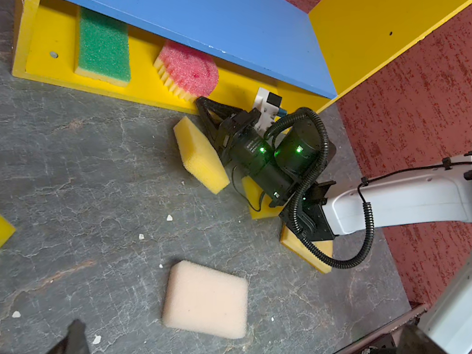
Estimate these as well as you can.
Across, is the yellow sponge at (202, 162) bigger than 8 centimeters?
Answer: no
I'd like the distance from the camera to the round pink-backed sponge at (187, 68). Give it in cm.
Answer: 50.9 centimeters
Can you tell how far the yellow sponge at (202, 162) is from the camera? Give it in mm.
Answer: 420 millimeters
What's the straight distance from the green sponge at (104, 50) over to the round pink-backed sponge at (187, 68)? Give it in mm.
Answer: 125 millimeters
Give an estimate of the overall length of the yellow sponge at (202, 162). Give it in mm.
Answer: 113 millimeters
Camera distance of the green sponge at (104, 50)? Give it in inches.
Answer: 17.4 inches
